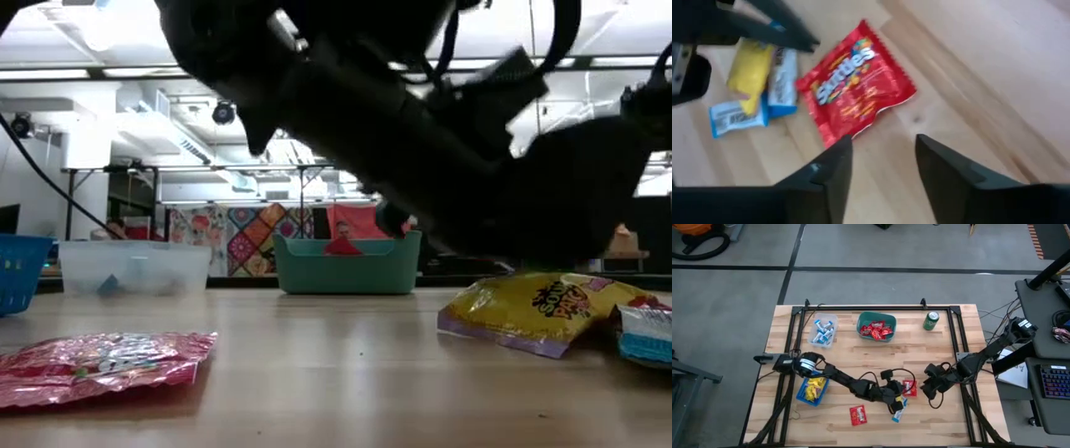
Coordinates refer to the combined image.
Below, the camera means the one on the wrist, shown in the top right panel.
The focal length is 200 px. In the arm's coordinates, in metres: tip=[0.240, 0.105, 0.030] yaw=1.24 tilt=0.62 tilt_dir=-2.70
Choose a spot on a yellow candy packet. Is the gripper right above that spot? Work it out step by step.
Yellow candy packet: pixel (749, 74)
Spot straight below the gripper: (908, 140)
Gap right in the image ≈ -0.124 m
Gap up in the image ≈ 0.051 m
Image right, in the arm's axes = (cos(yaw), sin(yaw)) = (cos(1.24), sin(1.24)) = (0.325, 0.946)
Image up, in the arm's axes = (-sin(yaw), cos(yaw)) = (-0.946, 0.325)
Move = gap right · image right + gap up · image up = -0.124 · (0.325, 0.946) + 0.051 · (-0.946, 0.325) = (-0.089, -0.101) m
New position = tip + move = (0.240, 0.105) + (-0.089, -0.101) = (0.151, 0.004) m
Distance to move = √((-0.089)² + (-0.101)²) = 0.135 m
Lined up (within 0.02 m)? 0.135 ≥ 0.02, so no
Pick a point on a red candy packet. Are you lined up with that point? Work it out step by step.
Red candy packet: pixel (855, 85)
Spot straight below the gripper: (908, 140)
Gap right in the image ≈ -0.037 m
Gap up in the image ≈ 0.041 m
Image right, in the arm's axes = (cos(yaw), sin(yaw)) = (cos(1.24), sin(1.24)) = (0.325, 0.946)
Image up, in the arm's axes = (-sin(yaw), cos(yaw)) = (-0.946, 0.325)
Move = gap right · image right + gap up · image up = -0.037 · (0.325, 0.946) + 0.041 · (-0.946, 0.325) = (-0.051, -0.022) m
New position = tip + move = (0.240, 0.105) + (-0.051, -0.022) = (0.189, 0.083) m
Distance to move = √((-0.051)² + (-0.022)²) = 0.056 m
Lined up (within 0.02 m)? 0.056 ≥ 0.02, so no
